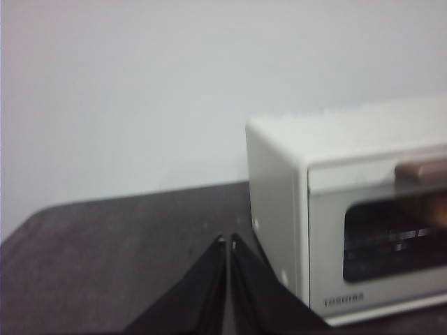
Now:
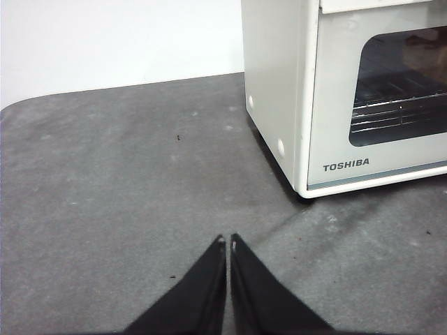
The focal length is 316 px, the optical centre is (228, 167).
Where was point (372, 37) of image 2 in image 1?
[353, 205]
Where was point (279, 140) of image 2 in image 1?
[283, 270]
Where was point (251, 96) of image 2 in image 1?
[256, 219]
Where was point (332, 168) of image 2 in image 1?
[331, 302]
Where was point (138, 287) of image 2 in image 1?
out of view
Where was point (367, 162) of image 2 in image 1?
[361, 296]
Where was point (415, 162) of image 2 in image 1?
[404, 296]
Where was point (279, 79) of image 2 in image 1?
[281, 223]
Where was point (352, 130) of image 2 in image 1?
[345, 271]
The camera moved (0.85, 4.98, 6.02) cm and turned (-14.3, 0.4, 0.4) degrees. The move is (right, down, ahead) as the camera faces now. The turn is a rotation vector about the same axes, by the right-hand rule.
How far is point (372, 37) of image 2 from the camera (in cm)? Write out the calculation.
Match in image 1: (353, 205)
Lens distortion: small
With the camera's turn undone = (353, 205) rotated by (14.3, -0.4, -0.4) degrees = (351, 125)
Parallax in y = 125 − 37 = 88 px
Pixels from centre = 125 − 167 = -42 px
Depth = (focal length × move down − pixels from centre × move ahead) ÷ parallax = (316 × 4.98 − (-42) × 6.02) ÷ 88 = (1573.68 − (-252.84)) ÷ 88 = 1826.52 ÷ 88 = 20.8 cm
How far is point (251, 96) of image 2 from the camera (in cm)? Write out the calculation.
Match in image 1: (256, 219)
Lens distortion: small
With the camera's turn undone = (256, 219) rotated by (14.3, -0.4, -0.4) degrees = (254, 139)
Parallax in y = 139 − 96 = 43 px
Pixels from centre = 139 − 167 = -28 px
Depth = (focal length × move down − pixels from centre × move ahead) ÷ parallax = (316 × 4.98 − (-28) × 6.02) ÷ 43 = (1573.68 − (-168.56)) ÷ 43 = 1742.24 ÷ 43 = 40.5 cm
